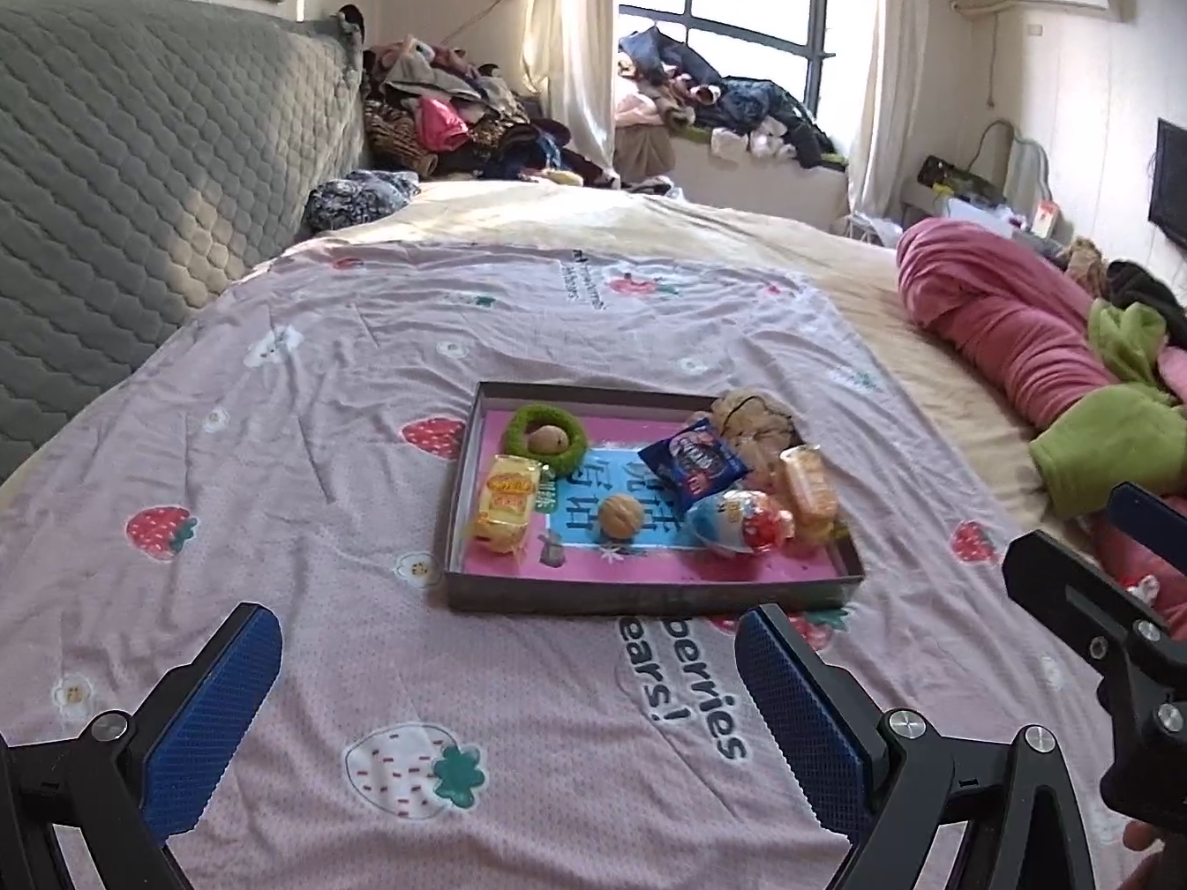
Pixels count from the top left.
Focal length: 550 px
- closer to viewer the green scrunchie vs the yellow snack pack at (509, 488): The yellow snack pack.
